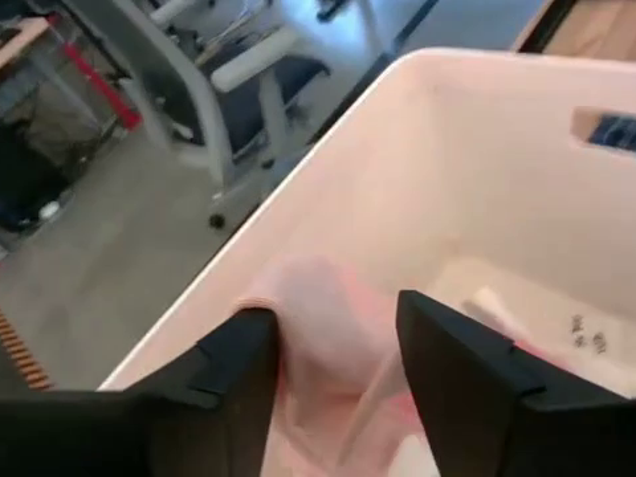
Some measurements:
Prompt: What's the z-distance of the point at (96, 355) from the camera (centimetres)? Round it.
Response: 170 cm

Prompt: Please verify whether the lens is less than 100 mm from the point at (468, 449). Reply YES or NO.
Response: YES

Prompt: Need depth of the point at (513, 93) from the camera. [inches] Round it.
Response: 10 in

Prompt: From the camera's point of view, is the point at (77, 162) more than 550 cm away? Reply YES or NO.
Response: NO

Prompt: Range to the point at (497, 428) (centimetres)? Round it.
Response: 6 cm

